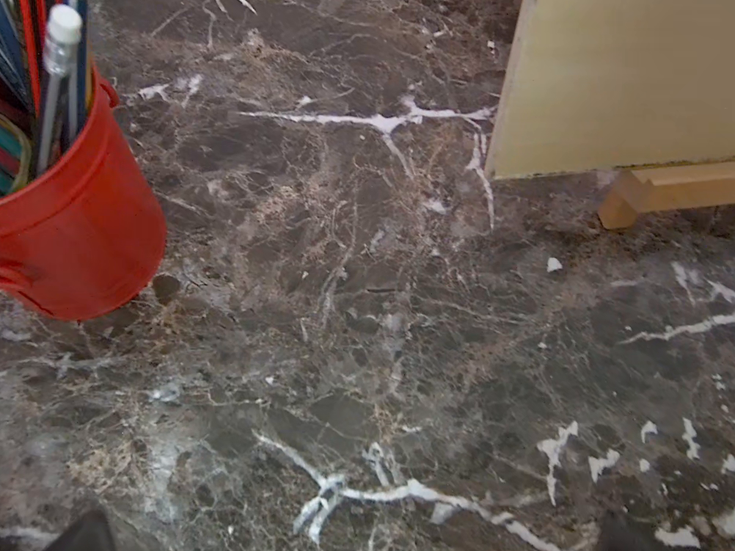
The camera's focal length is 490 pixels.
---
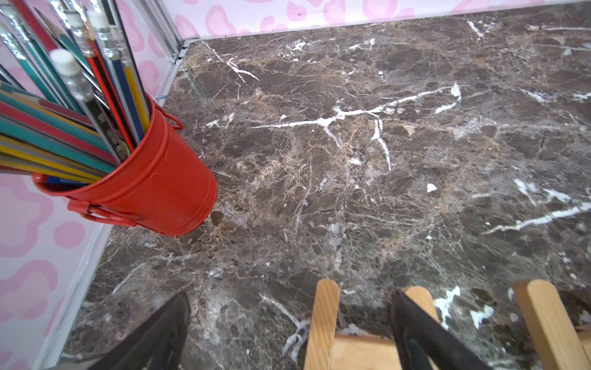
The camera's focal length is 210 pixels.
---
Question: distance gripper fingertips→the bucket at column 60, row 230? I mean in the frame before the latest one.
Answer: 176 millimeters

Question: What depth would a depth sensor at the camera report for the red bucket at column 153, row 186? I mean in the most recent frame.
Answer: 167 millimeters

